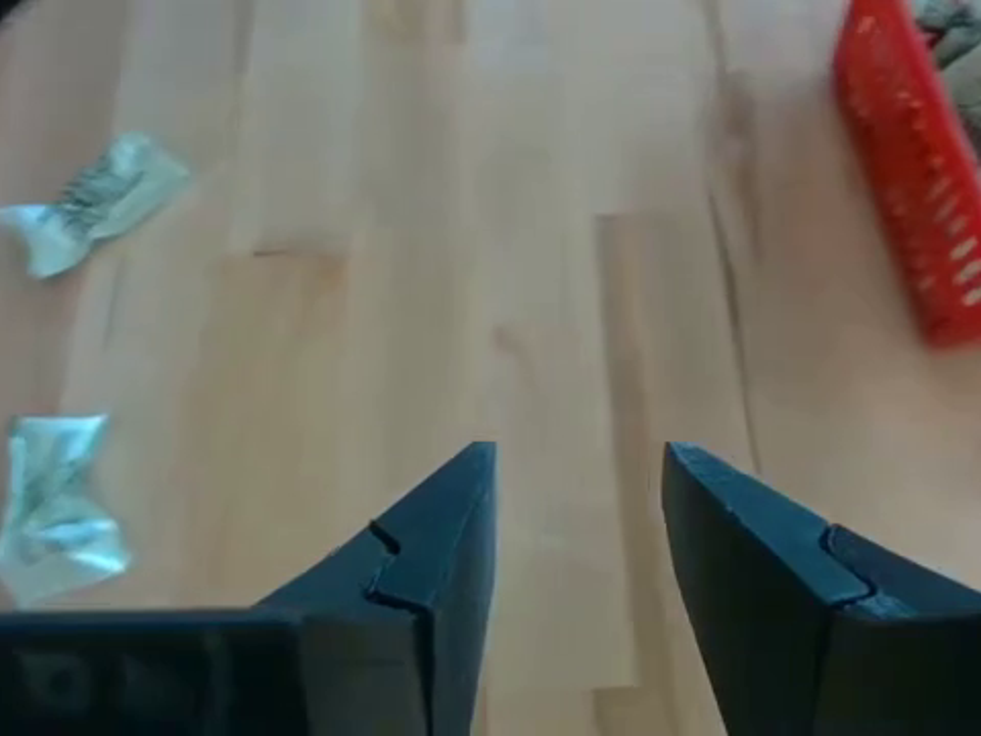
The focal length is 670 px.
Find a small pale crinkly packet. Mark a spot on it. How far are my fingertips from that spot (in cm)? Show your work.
Where the fingertips would meet: pixel (596, 477), depth: about 10.9 cm
Small pale crinkly packet: pixel (123, 187), depth: about 23.1 cm
Forward = object depth - fingertip depth = 23.1 - 10.9 = 12.2 cm
Right of the fingertips: about -15.3 cm
Down from the fingertips: about -8.0 cm
Straight-line distance = sqrt(forward^2 + right^2 + down^2) = sqrt(12.2^2 + (-15.3)^2 + (-8.0)^2) = 21.1 cm
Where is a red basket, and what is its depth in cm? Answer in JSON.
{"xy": [951, 246], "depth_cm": 20.1}
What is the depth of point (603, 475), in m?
0.210
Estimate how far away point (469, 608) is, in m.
0.081
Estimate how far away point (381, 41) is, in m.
0.263
